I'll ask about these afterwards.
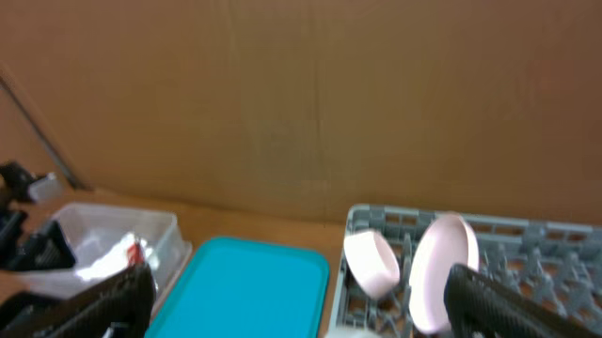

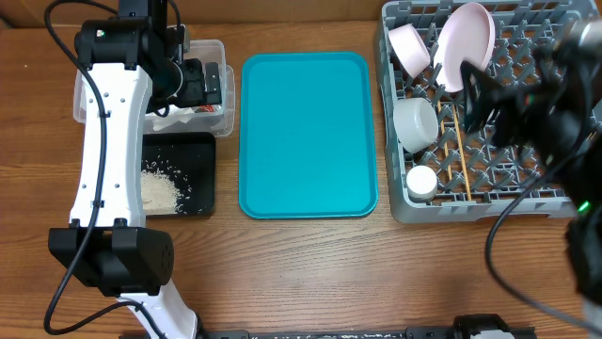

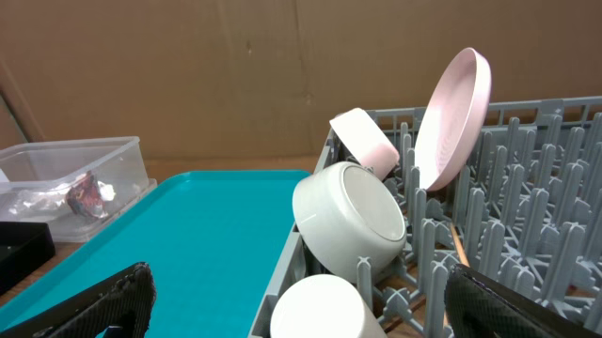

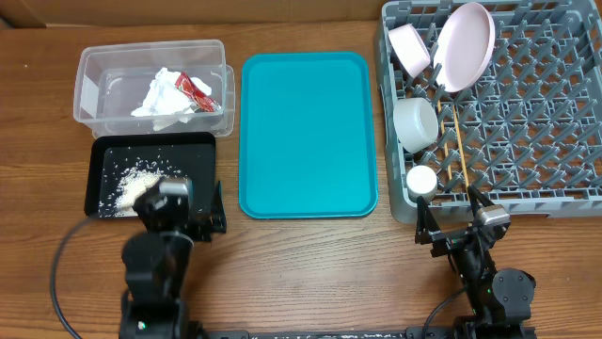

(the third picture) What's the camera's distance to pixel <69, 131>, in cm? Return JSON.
{"result_cm": 81.7}
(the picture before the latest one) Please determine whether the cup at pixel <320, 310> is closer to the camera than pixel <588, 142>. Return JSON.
{"result": true}
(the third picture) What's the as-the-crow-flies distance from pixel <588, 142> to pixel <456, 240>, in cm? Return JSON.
{"result_cm": 31.7}
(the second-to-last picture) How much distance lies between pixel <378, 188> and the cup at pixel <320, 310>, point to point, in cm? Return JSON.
{"result_cm": 16.3}
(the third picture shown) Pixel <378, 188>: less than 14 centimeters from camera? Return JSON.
{"result": false}
